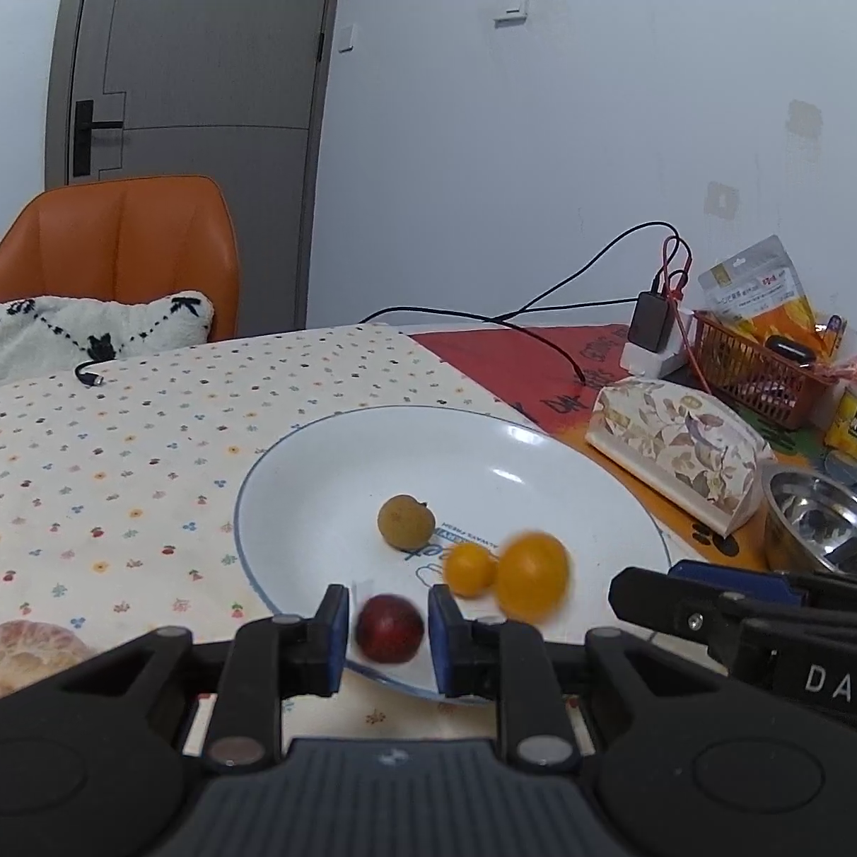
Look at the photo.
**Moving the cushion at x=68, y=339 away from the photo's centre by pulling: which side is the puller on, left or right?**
left

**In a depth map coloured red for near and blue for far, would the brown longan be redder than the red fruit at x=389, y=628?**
no

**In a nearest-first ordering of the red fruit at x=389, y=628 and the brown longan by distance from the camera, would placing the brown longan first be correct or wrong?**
wrong

